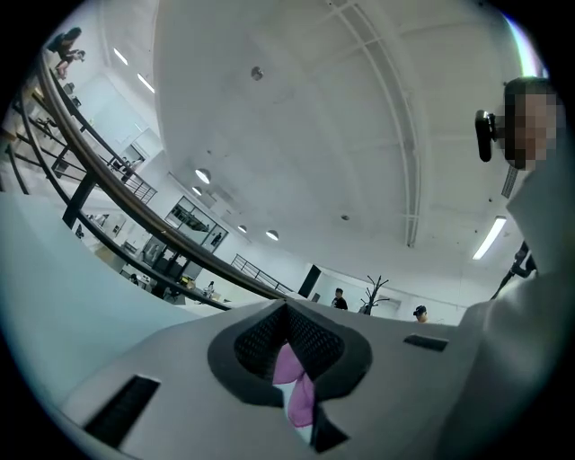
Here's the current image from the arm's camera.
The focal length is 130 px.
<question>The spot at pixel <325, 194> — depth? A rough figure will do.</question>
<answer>339 centimetres</answer>
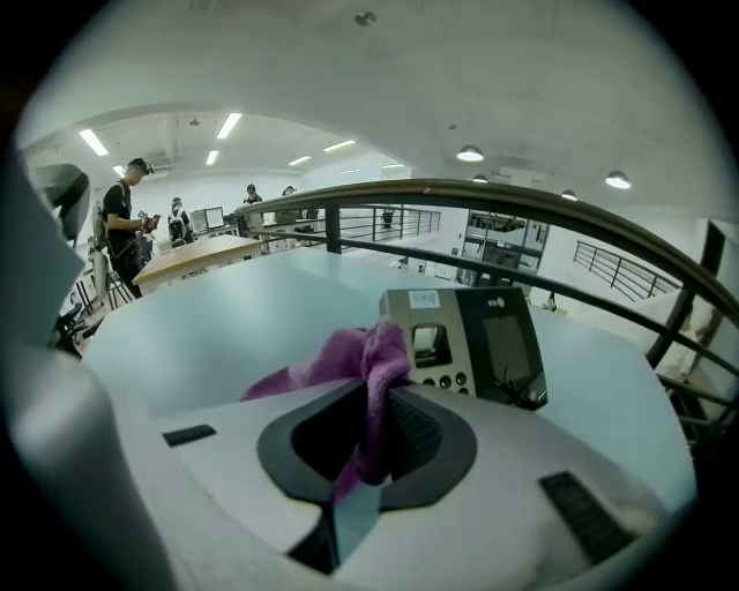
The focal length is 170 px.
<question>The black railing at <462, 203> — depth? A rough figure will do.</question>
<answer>43 centimetres</answer>
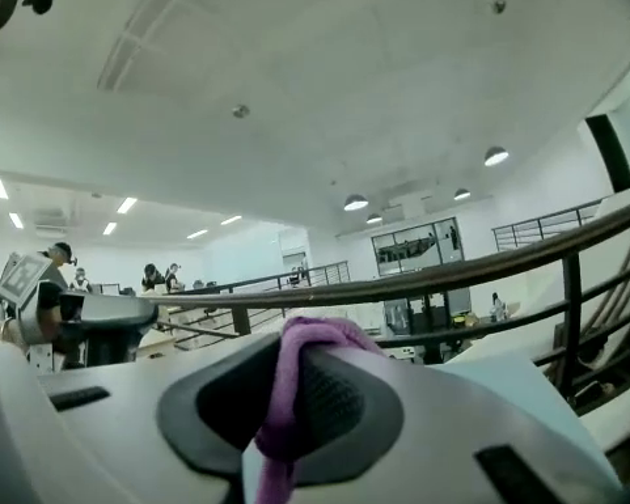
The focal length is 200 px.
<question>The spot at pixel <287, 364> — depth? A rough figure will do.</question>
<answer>9 centimetres</answer>
